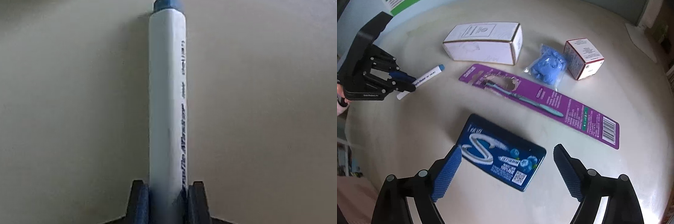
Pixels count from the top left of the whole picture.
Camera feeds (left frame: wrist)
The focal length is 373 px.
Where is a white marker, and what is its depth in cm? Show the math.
Position in the image: (168, 95)
Edge pixels: (148, 168), (186, 167)
Size in the image = √((186 - 148)² + (168 - 167)²) = 38 px
True size ≈ 1.2 cm
Distance = focal length × true size / size in the image = 373 × 1.2 / 38 = 11.8 cm
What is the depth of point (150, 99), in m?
0.12
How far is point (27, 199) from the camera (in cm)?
11.4
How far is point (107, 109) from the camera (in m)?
0.12
